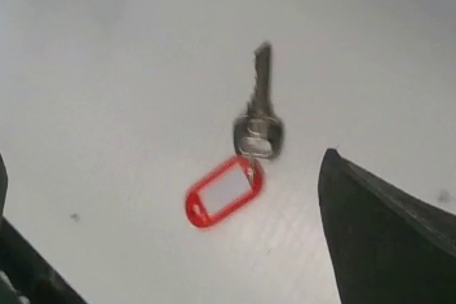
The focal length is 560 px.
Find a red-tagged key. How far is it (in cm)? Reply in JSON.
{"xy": [231, 185], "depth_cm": 26.8}
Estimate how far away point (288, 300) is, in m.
0.250
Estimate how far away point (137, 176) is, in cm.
30.8
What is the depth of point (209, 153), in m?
0.277
